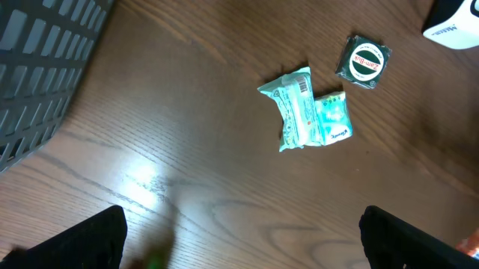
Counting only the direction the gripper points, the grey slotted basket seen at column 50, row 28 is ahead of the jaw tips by 147mm.
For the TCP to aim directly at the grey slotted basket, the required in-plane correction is 158mm left and 64mm up.
